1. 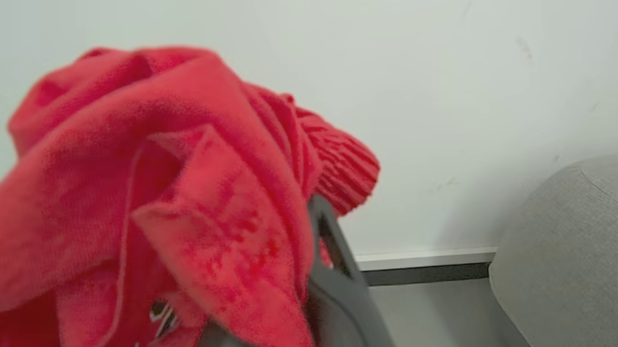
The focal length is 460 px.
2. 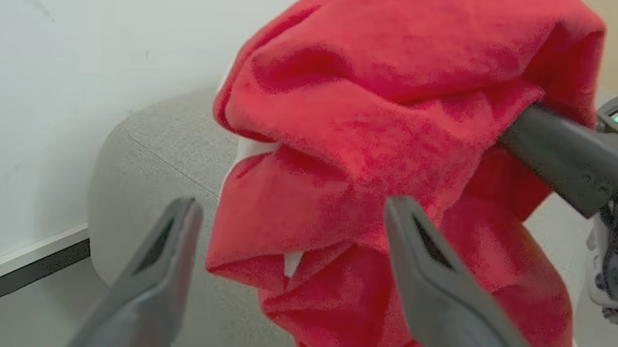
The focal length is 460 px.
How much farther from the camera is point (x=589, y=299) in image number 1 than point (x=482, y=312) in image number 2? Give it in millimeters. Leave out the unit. 458
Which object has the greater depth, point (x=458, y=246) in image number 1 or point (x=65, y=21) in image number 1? point (x=458, y=246) in image number 1
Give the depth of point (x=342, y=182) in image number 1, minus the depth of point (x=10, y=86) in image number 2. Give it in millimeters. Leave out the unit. -445
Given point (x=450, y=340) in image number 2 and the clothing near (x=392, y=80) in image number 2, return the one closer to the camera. point (x=450, y=340) in image number 2
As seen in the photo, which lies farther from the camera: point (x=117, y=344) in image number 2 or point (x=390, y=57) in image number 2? point (x=390, y=57) in image number 2
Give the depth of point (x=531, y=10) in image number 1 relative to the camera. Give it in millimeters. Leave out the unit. 625
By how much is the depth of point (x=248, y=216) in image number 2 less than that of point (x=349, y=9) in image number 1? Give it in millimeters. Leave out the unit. 417
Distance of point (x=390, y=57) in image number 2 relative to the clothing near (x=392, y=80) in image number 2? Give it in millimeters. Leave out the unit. 7
